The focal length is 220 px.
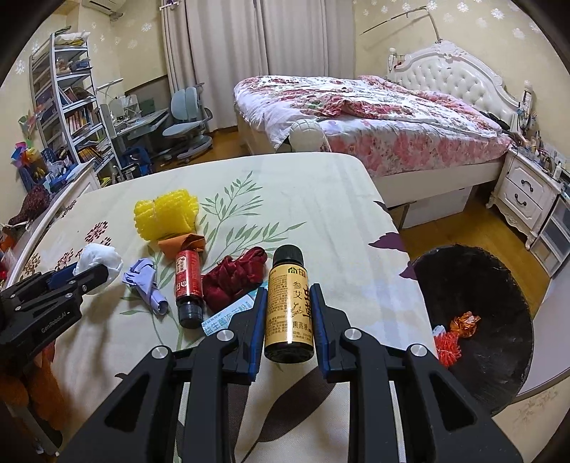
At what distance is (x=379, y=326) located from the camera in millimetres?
150

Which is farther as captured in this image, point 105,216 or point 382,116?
point 382,116

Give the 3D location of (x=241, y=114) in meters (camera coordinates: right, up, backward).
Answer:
(-0.265, 0.720, -1.093)

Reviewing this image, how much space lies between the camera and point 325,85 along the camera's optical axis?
114.4 centimetres

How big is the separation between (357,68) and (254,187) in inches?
131.56

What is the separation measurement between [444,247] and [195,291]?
33.3 cm

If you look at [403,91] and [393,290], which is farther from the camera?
[403,91]

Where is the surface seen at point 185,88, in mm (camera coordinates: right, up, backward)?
(-1227, 1821, -1949)

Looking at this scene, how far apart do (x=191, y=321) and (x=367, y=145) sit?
675mm

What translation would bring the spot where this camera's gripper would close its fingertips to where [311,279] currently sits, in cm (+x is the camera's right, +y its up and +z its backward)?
(1.9, 0.3, -5.4)

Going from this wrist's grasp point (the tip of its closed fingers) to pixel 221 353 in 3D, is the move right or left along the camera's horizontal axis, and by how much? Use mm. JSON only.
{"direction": "left", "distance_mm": 25}

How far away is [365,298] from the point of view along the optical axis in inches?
6.59

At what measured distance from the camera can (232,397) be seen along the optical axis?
0.379 feet

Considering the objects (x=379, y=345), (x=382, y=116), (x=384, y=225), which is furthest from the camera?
(x=382, y=116)

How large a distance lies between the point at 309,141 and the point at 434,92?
1.669m

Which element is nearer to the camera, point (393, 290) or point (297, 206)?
point (393, 290)

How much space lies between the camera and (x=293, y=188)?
284 millimetres

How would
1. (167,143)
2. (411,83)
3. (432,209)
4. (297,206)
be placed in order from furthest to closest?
(167,143) → (411,83) → (432,209) → (297,206)

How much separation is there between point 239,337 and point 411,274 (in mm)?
171

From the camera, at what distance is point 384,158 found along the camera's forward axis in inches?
26.35

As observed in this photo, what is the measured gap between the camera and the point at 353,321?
0.154 metres

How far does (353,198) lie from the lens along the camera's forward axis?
0.864 ft

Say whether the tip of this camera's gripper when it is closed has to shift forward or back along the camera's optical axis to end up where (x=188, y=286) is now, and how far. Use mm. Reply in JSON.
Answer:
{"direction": "forward", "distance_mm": 28}

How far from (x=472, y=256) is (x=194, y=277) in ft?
1.283

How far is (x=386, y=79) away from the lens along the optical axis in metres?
2.102

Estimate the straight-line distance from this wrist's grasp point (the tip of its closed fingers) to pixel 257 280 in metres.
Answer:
0.049

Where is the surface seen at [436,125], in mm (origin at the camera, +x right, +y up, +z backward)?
(631, 487, -673)
